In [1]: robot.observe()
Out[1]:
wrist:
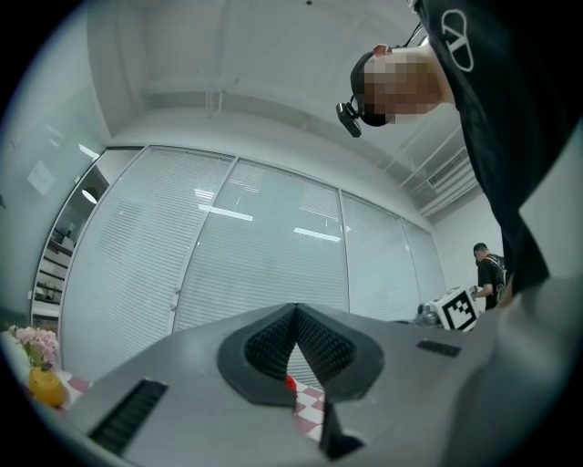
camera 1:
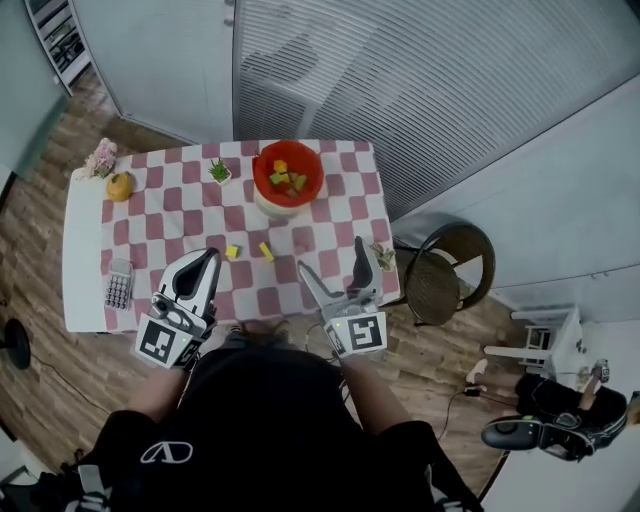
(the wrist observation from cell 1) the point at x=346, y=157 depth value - 179.8cm
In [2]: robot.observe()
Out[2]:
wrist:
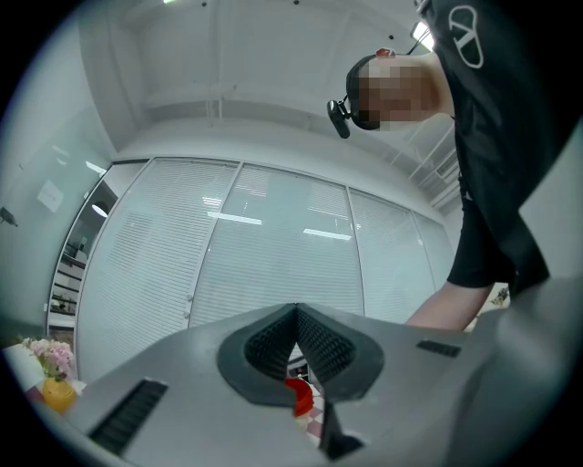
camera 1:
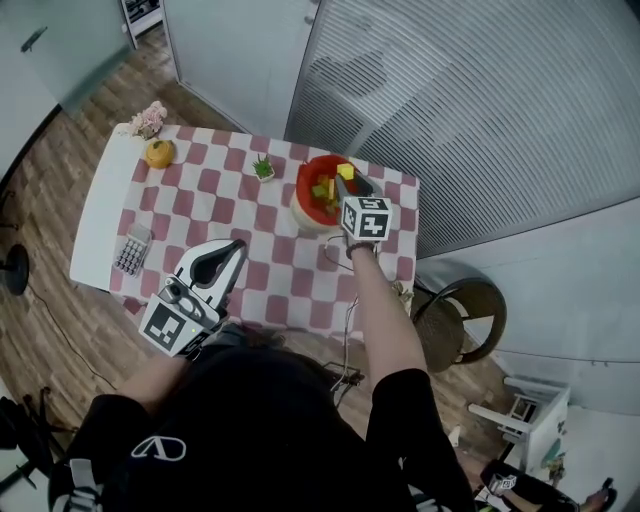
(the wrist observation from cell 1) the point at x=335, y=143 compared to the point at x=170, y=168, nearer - The point at x=170, y=168
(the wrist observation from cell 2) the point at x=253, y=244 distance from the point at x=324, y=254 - 48.0cm
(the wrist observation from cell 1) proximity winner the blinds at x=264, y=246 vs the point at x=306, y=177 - The blinds at x=264, y=246
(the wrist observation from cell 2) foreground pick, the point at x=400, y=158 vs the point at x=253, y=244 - The point at x=253, y=244
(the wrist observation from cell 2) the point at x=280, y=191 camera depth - 109.8cm
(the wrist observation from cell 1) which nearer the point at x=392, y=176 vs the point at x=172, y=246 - The point at x=172, y=246
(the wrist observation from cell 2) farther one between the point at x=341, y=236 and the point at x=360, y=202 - The point at x=360, y=202
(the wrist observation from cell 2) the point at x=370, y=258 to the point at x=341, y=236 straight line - 29.9cm
